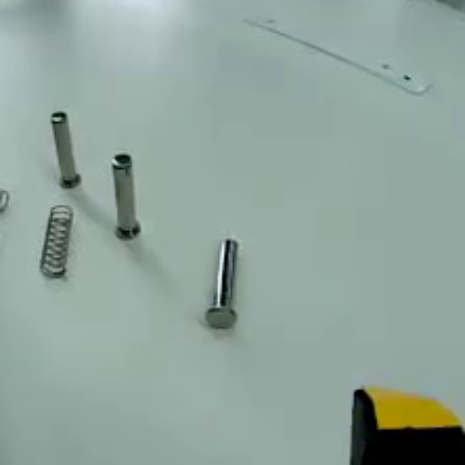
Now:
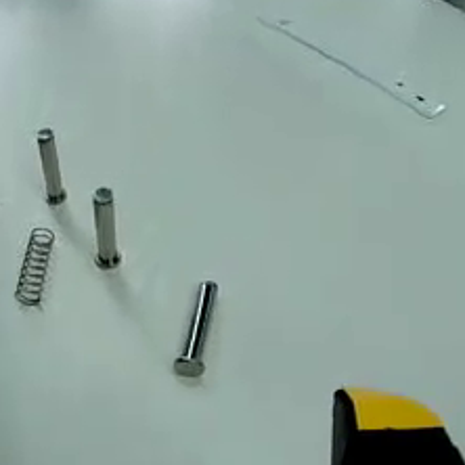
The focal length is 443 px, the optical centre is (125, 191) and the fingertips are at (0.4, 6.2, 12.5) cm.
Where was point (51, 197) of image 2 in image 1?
[65, 182]
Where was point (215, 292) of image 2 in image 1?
[236, 249]
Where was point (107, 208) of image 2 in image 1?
[126, 176]
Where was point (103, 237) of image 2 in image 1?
[123, 208]
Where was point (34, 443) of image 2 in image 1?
[68, 407]
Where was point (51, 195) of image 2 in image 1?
[65, 179]
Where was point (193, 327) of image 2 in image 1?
[219, 281]
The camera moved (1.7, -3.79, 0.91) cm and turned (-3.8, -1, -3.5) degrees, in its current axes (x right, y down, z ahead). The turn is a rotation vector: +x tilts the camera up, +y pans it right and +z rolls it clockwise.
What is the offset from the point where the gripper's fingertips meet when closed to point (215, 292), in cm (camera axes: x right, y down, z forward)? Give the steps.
In image 1: (236, 249)
Lens distortion: small
With the camera's turn undone = (236, 249) rotated by (3.8, 1, 3.5) degrees = (241, 226)
Shift in y = 226 - 292 = -66 px
Pixels from centre = 226 - 191 = 35 px
Depth = (focal length × move down - pixels from centre × move ahead) / shift = (443 × (-3.79) - 35 × 0.91) / (-66) = (-1678.97 - 31.85) / (-66) = -1710.82 / (-66) = 25.9 cm
Right of the camera ≈ 5.4 cm
Down from the camera ≈ 6.1 cm
From the fingertips = (right, down, depth) - fingertips = (5.4, 6.1, 25.9) - (0.4, 6.2, 12.5) = (5.0, -0.1, 13.4) cm
Is that point where the fingertips would close? no
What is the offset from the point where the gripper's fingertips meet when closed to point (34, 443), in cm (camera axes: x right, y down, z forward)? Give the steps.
In image 1: (68, 407)
Lens distortion: too large to triangulate
Depth by eye ≈ 20.0 cm
Right of the camera ≈ -4.7 cm
Down from the camera ≈ 13.1 cm
From the fingertips = (right, down, depth) - fingertips = (-4.7, 13.1, 20.0) - (0.4, 6.2, 12.5) = (-5.1, 6.9, 7.5) cm
Is that point where the fingertips would close? no
